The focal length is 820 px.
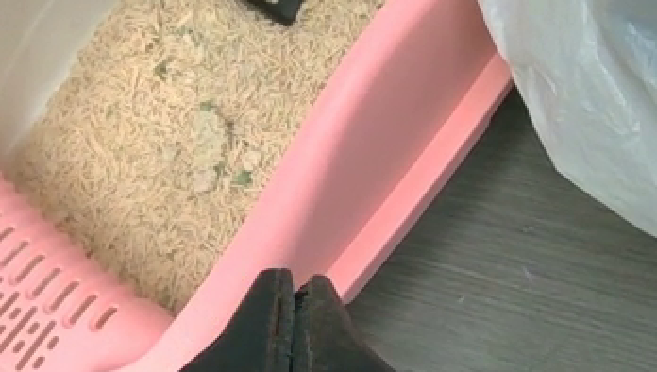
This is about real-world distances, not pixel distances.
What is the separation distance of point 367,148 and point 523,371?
14.5 cm

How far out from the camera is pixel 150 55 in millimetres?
479

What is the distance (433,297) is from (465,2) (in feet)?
0.51

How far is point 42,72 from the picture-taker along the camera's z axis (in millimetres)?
497

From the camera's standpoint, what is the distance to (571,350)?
1.254ft

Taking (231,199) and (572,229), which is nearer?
(572,229)

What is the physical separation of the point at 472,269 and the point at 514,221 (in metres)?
0.03

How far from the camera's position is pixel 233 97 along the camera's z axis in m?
0.45

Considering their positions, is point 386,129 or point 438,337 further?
point 438,337

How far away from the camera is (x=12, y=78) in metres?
0.48

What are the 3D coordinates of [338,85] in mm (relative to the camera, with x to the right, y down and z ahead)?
(4, -36, 297)

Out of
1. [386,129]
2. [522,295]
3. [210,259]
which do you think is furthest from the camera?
[210,259]

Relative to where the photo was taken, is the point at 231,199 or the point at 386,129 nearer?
the point at 386,129

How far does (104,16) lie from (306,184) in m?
0.26

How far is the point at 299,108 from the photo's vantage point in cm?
44.0

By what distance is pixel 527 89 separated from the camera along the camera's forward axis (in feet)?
0.88

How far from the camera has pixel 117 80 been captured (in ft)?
1.58

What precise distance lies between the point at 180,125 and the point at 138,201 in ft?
0.16

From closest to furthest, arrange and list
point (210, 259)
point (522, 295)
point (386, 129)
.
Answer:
point (386, 129), point (522, 295), point (210, 259)

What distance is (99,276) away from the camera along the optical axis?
367 millimetres

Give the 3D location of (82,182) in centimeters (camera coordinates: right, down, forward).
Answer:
(-14.3, -0.2, 47.0)

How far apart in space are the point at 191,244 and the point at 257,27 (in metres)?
0.13

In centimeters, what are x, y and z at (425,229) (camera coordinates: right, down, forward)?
(5.0, 2.2, 42.1)
